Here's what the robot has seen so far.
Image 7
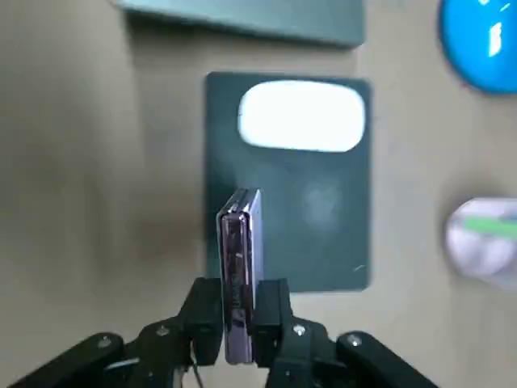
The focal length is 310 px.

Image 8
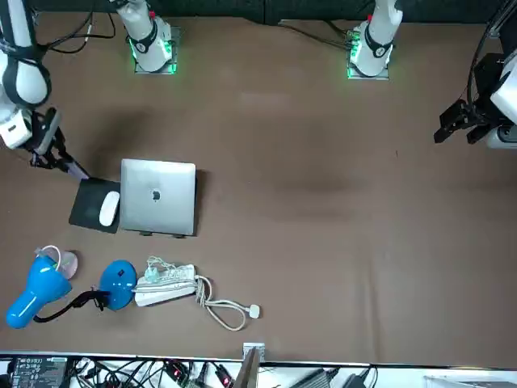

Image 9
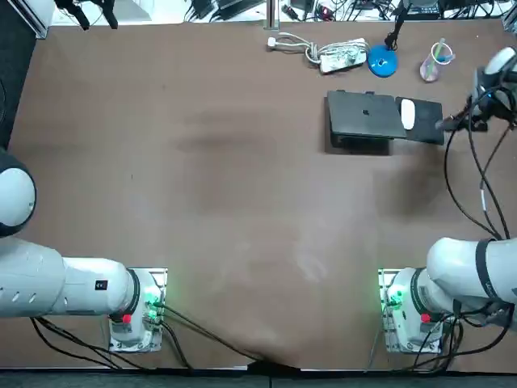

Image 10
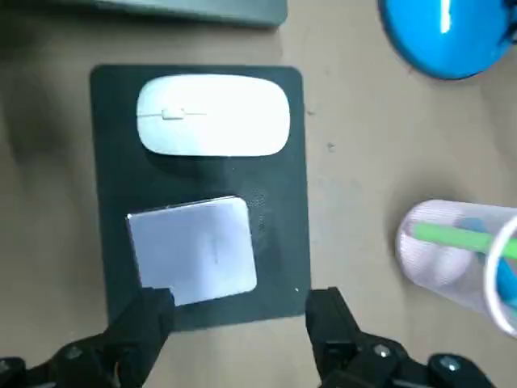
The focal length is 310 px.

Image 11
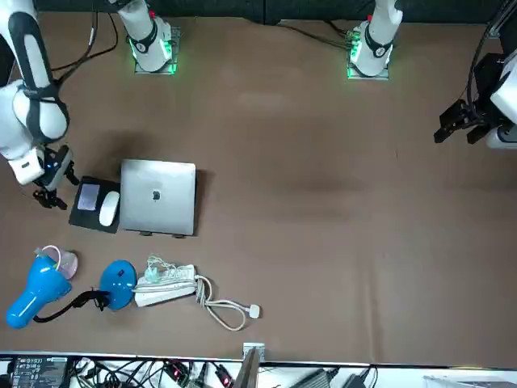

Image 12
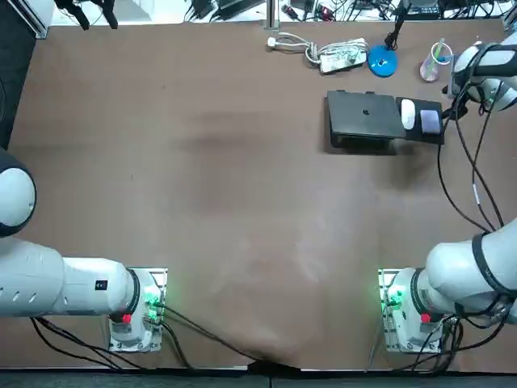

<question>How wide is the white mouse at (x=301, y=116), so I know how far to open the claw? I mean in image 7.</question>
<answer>Somewhere near 62 millimetres.</answer>
